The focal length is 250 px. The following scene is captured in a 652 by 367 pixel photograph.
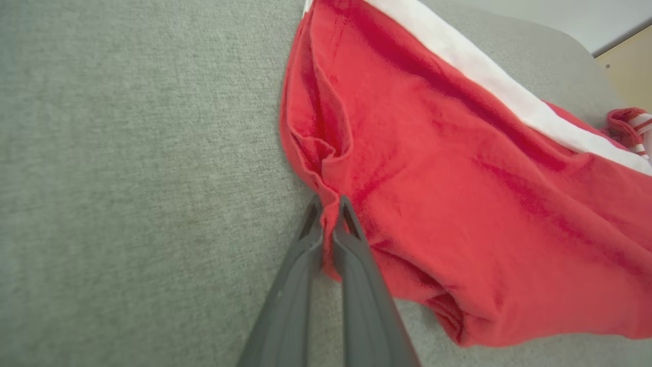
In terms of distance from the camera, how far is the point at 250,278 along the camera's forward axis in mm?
82

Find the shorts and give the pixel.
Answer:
(458, 204)

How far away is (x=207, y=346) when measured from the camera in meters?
0.073

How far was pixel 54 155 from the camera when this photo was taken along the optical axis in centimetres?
7.6

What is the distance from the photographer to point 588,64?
0.299m
